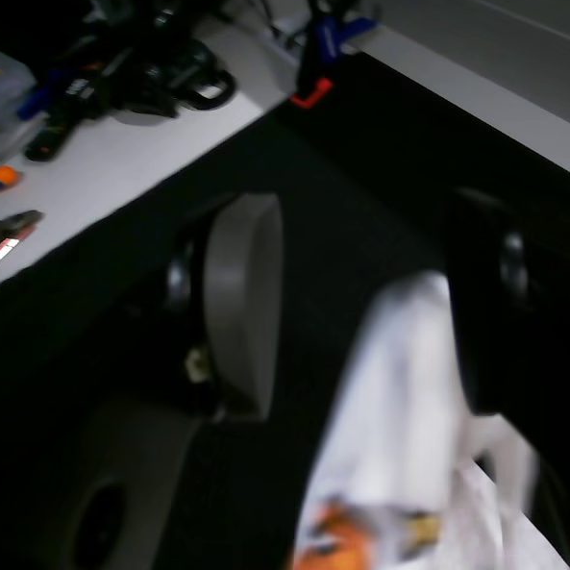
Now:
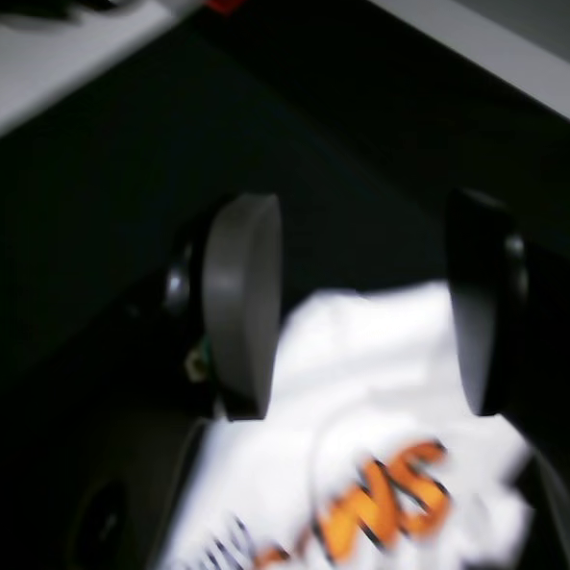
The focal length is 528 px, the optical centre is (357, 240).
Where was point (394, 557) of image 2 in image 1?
out of view
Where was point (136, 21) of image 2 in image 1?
[228, 115]
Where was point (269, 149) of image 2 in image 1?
[347, 237]
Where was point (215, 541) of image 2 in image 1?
out of view
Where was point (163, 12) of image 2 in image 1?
[252, 107]
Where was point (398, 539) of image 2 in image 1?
out of view
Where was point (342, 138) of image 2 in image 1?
[417, 229]
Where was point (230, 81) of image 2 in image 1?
[311, 172]
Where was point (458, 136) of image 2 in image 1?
[532, 229]
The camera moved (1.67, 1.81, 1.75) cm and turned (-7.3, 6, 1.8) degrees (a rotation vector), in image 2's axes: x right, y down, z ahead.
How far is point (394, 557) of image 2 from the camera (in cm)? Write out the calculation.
Match in image 1: out of view, so can't triangulate
Depth ≈ 32.1 cm
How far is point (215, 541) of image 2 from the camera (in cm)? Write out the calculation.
Match in image 1: out of view, so can't triangulate
Depth ≈ 33.3 cm
